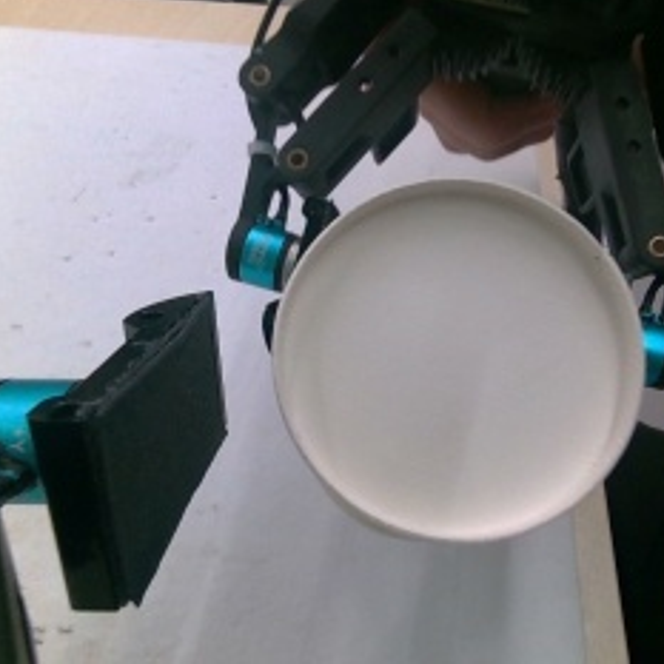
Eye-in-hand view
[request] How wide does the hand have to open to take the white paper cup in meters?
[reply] 0.051 meters.
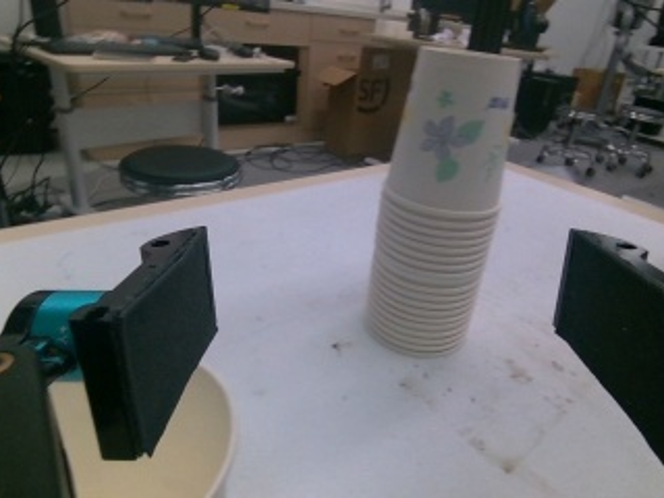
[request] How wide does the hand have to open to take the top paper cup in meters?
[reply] 0.055 meters.
